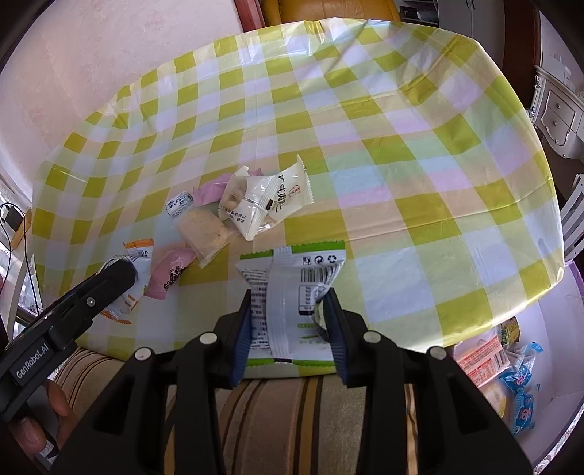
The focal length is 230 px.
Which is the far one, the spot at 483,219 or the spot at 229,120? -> the spot at 229,120
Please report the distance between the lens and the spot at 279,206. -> 195 millimetres
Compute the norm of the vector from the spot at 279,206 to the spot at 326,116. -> 214 millimetres
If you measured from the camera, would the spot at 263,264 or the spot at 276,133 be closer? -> the spot at 263,264
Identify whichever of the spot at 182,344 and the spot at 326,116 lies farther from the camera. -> the spot at 326,116
